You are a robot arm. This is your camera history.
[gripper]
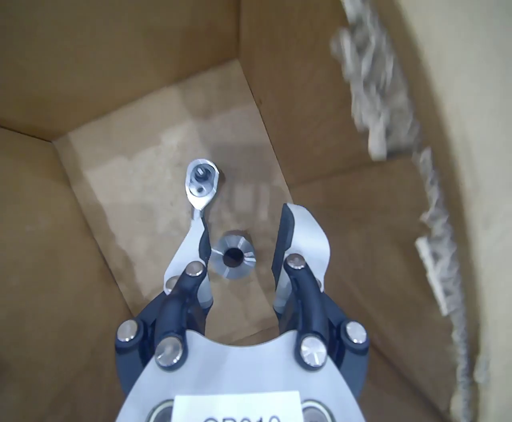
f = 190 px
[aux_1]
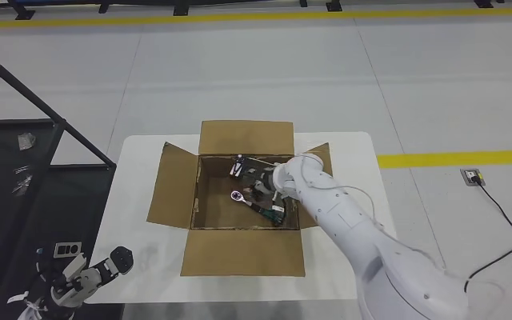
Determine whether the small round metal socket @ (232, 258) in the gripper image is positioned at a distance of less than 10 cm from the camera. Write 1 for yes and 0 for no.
0

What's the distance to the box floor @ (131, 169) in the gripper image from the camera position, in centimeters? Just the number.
20.0

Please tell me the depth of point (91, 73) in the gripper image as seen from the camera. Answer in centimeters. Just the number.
13.7

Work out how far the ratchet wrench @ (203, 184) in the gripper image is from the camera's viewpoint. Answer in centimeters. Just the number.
18.4

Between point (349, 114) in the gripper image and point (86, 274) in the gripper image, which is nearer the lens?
point (349, 114) in the gripper image

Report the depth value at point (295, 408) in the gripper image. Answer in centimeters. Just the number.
4.7

